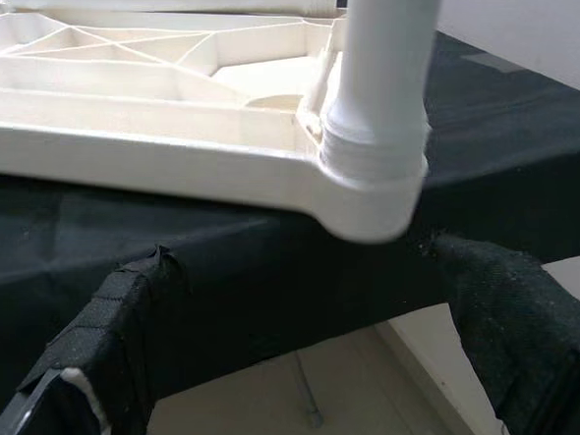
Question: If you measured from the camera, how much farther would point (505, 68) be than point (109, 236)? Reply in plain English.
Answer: The gap is 8.3 inches.

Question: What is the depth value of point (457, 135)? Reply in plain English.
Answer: I'd estimate 12.3 inches.

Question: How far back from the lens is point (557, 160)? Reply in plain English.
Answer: The depth is 11.3 inches.

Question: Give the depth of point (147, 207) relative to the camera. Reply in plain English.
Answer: 9.0 inches.

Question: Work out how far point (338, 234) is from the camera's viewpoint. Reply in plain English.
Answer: The depth is 8.7 inches.

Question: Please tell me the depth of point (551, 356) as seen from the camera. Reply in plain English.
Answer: It's about 2.5 inches away.

